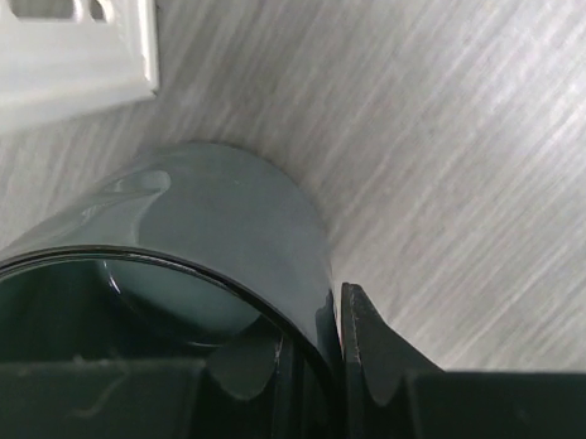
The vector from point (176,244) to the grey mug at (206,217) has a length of 16 millimeters.
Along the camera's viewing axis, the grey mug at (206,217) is 109 millimeters out.
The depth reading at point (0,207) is 205 millimeters.
